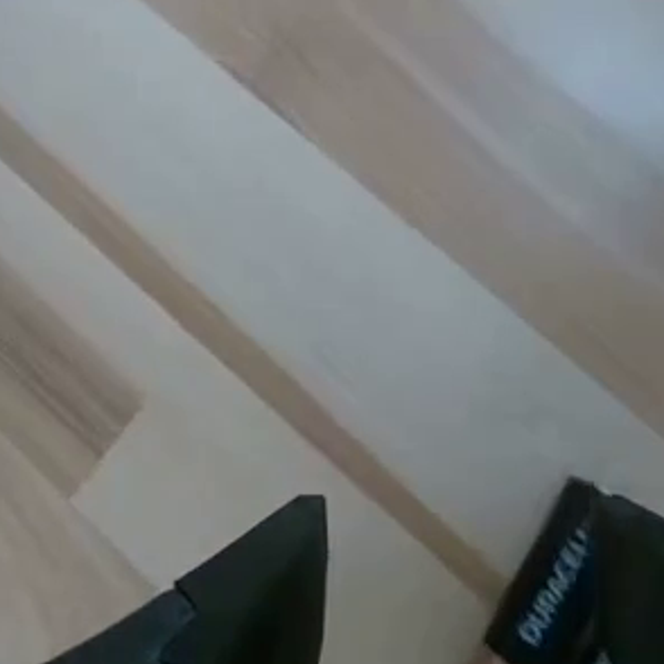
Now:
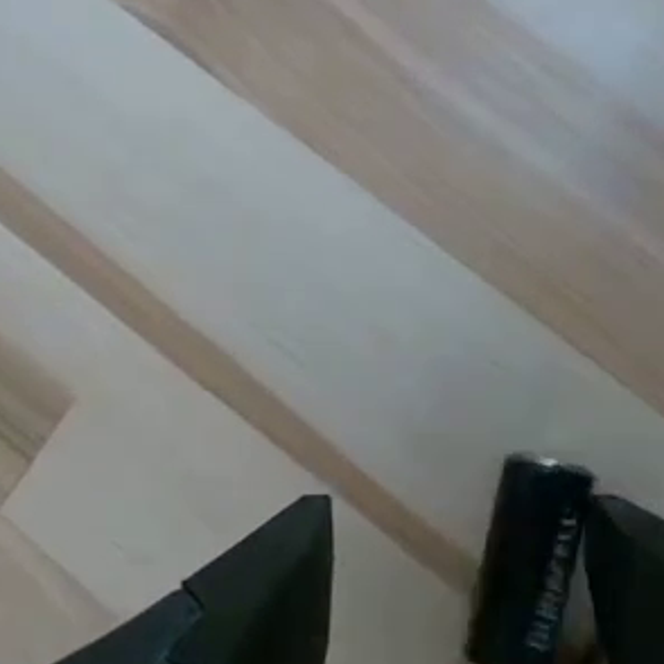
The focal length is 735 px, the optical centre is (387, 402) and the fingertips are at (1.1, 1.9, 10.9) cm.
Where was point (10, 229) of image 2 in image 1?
[94, 244]
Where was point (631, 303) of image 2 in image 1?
[650, 345]
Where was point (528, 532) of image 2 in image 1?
[545, 542]
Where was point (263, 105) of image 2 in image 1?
[329, 150]
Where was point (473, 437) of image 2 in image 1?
[499, 454]
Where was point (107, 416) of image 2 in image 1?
[172, 420]
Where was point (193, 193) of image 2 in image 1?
[259, 222]
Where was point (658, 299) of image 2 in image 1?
out of view
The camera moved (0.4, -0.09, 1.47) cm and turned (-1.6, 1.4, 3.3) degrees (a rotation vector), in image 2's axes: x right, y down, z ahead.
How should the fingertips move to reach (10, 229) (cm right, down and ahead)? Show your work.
Match in image 1: (94, 244)
Lens distortion: small
With the camera's turn undone = (94, 244) rotated by (1.6, -1.4, -3.3) degrees = (62, 239)
Parallax in x = 62 - 10 = 52 px
Pixels from centre = 62 - 387 = -325 px
Depth = (focal length * move right - pixels from centre * move ahead) / parallax = (735 * 0.4 - (-325) * 1.47) / 52 = (294 - (-477.75)) / 52 = 771.75 / 52 = 14.8 cm
Right of the camera = (x - centre x) * depth / focal length = (10 - 387) * 14.8 / 735 = -7.6 cm
Down from the camera = (y - centre y) * depth / focal length = (229 - 402) * 14.8 / 735 = -3.5 cm
Offset = (right, down, depth) - fingertips = (-7.6, -3.5, 14.8) - (1.1, 1.9, 10.9) = (-8.7, -5.4, 3.9) cm
Is that point where the fingertips would close? no
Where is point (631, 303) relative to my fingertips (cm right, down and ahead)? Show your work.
Match in image 1: (650, 345)
Lens distortion: small
With the camera's turn undone = (650, 345) rotated by (1.6, -1.4, -3.3) degrees = (626, 310)
Parallax in y = 310 - 303 = 7 px, too small to triangulate
Depth by eye ~ 12.3 cm
Right of the camera = (x - centre x) * depth / focal length = (631 - 387) * 12.3 / 735 = 4.1 cm
Down from the camera = (y - centre y) * depth / focal length = (303 - 402) * 12.3 / 735 = -1.7 cm
Offset = (right, down, depth) - fingertips = (4.1, -1.7, 12.3) - (1.1, 1.9, 10.9) = (3.0, -3.6, 1.4) cm
Is that point where the fingertips would close? no
